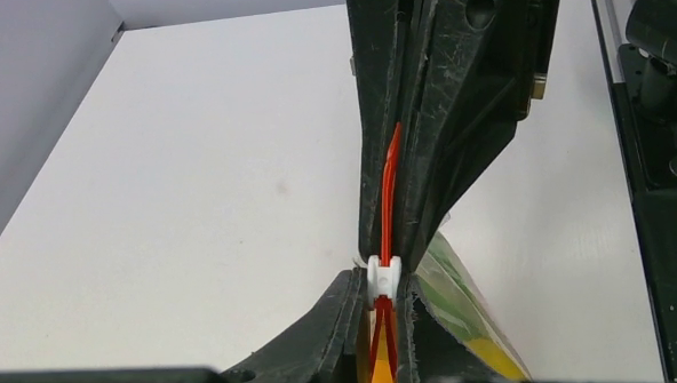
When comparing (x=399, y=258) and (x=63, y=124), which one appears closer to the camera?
(x=399, y=258)

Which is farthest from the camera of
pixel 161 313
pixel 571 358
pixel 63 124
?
pixel 63 124

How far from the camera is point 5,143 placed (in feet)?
2.296

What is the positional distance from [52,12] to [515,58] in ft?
2.608

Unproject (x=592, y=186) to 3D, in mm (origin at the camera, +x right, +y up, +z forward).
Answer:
(241, 5, 445)

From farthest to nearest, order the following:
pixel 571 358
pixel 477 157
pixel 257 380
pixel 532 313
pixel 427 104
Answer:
pixel 532 313 > pixel 571 358 > pixel 477 157 > pixel 427 104 > pixel 257 380

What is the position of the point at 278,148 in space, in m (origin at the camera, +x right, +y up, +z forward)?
(-0.067, 0.049, 0.593)

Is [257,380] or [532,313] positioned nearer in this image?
[257,380]

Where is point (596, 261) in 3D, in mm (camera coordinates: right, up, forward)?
(222, -60, 401)

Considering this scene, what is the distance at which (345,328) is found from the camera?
10.0 centimetres

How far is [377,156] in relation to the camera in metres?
0.152

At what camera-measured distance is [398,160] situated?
0.149 metres

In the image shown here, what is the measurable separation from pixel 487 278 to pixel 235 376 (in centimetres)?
38.0

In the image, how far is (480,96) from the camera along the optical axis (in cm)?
16.0

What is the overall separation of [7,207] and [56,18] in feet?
0.957

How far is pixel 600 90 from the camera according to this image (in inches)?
20.08

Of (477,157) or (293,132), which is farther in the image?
(293,132)

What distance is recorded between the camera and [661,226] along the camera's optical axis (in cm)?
40.0

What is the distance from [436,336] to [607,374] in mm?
336

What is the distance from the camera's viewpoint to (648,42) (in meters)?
0.392

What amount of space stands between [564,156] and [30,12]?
724 millimetres

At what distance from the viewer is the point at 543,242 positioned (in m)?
0.425

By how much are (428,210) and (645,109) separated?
16.73 inches
